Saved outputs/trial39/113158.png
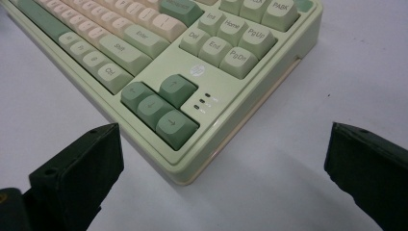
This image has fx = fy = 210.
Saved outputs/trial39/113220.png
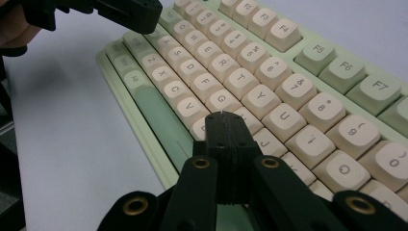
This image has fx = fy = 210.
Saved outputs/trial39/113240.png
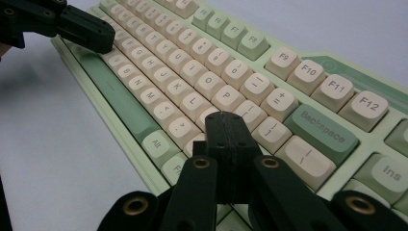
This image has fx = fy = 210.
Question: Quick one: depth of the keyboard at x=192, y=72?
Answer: 15.9 cm

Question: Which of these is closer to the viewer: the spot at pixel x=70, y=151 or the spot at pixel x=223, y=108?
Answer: the spot at pixel x=223, y=108

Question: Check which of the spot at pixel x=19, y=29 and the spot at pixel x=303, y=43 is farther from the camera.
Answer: the spot at pixel x=303, y=43

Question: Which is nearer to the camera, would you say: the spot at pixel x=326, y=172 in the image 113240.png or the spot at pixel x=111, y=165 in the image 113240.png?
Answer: the spot at pixel x=326, y=172 in the image 113240.png

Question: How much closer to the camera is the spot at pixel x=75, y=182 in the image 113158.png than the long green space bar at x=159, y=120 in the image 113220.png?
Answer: 7.3 cm

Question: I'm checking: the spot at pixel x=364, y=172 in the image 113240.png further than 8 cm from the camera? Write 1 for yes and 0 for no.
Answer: 1

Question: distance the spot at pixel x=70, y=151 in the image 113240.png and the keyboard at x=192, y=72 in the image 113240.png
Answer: 12.4 cm

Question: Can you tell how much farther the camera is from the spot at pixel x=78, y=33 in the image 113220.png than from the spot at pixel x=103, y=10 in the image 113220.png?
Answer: 11.7 cm

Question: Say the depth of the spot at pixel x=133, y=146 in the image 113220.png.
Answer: 16.0 cm

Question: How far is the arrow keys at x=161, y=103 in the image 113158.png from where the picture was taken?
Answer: 12.3 cm

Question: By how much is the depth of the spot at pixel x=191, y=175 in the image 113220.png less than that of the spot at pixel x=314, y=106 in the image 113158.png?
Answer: 7.6 cm

